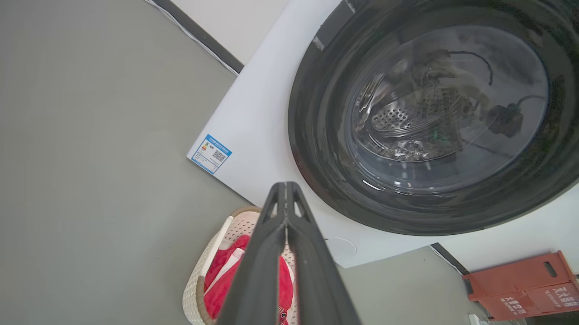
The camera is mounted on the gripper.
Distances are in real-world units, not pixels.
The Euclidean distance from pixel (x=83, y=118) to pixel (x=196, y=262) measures 42.3 cm.
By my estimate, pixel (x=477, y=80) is 35.6 cm from the camera.
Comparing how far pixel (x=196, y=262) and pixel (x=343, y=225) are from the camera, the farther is pixel (x=343, y=225).
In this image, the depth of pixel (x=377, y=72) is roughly 37.1 cm.
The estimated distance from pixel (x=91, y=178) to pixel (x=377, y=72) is 58.4 cm.
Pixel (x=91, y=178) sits 43.9 cm from the camera.
